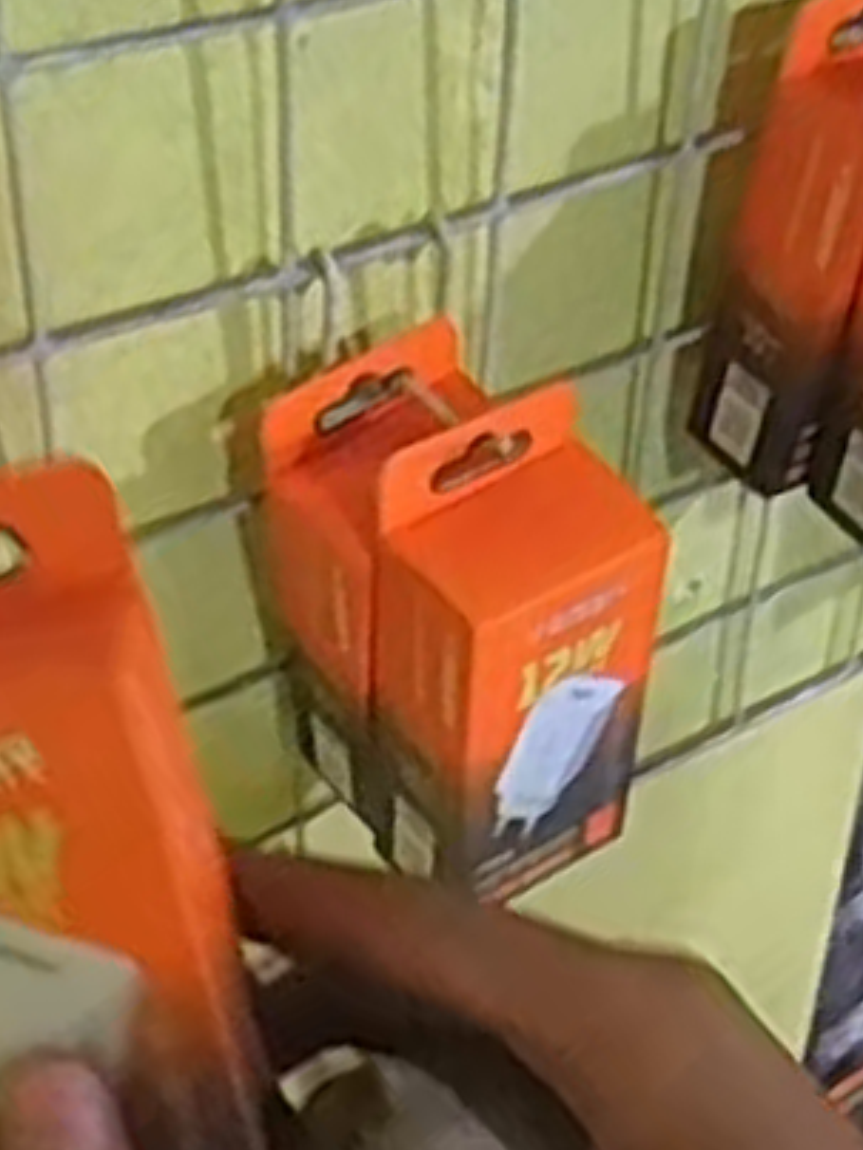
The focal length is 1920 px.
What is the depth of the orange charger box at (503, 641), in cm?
44.7
